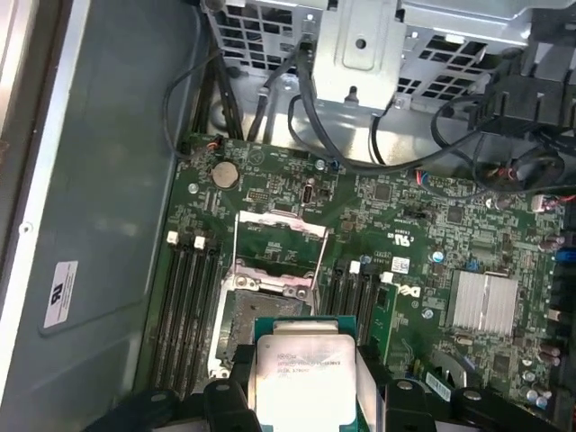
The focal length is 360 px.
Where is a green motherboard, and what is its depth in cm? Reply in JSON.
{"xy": [409, 254], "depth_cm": 27.4}
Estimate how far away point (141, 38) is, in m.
0.194
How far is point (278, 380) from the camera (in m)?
0.154
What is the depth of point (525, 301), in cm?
27.0
